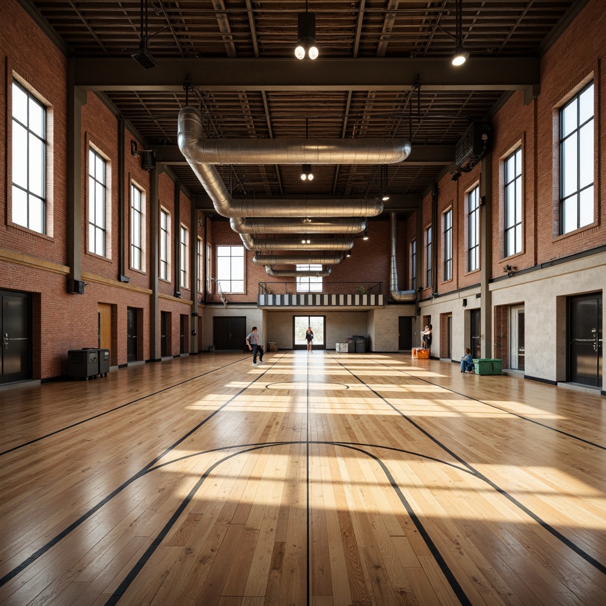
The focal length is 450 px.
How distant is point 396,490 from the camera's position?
399cm

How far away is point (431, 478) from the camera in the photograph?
432cm

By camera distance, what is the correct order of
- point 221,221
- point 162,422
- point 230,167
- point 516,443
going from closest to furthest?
point 516,443 → point 162,422 → point 230,167 → point 221,221

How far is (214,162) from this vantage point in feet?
41.1

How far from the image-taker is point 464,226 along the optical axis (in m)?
18.4

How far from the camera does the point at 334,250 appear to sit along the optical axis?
2784 cm

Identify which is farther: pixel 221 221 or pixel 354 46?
pixel 221 221

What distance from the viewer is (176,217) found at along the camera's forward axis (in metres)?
21.8

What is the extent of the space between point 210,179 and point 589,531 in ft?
44.4

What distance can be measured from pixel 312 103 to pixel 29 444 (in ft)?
42.1

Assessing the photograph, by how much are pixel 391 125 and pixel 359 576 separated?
16255 millimetres

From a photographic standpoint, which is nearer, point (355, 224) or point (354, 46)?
point (354, 46)

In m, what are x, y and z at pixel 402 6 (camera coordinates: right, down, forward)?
(2.33, -6.97, 10.48)

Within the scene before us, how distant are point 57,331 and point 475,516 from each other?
1162 centimetres

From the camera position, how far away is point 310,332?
94.9 feet

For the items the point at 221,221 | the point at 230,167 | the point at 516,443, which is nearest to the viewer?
the point at 516,443

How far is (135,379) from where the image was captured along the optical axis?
12.6m

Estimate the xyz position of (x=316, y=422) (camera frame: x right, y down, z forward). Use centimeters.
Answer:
(22, 185, 690)

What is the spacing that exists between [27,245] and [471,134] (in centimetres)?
1416

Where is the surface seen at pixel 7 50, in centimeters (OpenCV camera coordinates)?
(-650, -556, 983)

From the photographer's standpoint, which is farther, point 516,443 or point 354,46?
point 354,46

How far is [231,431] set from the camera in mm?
6258

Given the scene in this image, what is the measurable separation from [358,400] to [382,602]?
271 inches
